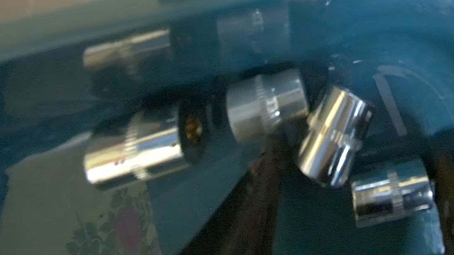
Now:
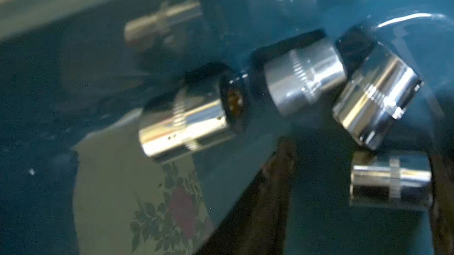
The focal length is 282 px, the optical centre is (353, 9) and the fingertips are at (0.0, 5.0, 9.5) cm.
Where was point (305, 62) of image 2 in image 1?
[269, 91]
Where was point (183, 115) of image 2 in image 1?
[135, 141]
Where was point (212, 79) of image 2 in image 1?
[171, 106]
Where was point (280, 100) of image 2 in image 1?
[239, 128]
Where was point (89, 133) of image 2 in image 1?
[29, 155]
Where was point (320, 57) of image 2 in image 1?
[286, 87]
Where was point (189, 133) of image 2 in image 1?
[139, 160]
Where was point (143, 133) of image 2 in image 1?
[89, 158]
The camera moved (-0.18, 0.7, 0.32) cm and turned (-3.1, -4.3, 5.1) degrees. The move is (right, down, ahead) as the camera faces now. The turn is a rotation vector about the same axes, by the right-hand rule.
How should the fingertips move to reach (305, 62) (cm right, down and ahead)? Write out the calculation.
In image 1: (269, 91)
Lens distortion: small, but non-square pixels can throw off triangulation
Estimated depth ≈ 8.6 cm
Right of the camera = (x − centre x) × depth ÷ focal length = (305 − 353) × 8.6 ÷ 282 = -1.5 cm
Down from the camera = (y − centre y) × depth ÷ focal length = (62 − 9) × 8.6 ÷ 282 = 1.6 cm
From the fingertips = (right, down, depth) − fingertips = (-1.5, 1.6, 8.6) − (0.0, 5.0, 9.5) = (-1.5, -3.4, -0.9) cm
Between the fingers? no
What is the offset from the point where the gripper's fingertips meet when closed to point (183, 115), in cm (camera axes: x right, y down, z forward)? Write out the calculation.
In image 1: (135, 141)
Lens distortion: small, but non-square pixels can throw off triangulation
Estimated depth ≈ 8.2 cm
Right of the camera ≈ -4.9 cm
Down from the camera ≈ 2.9 cm
From the fingertips = (right, down, depth) − fingertips = (-4.9, 2.9, 8.2) − (0.0, 5.0, 9.5) = (-4.9, -2.1, -1.3) cm
Between the fingers? no
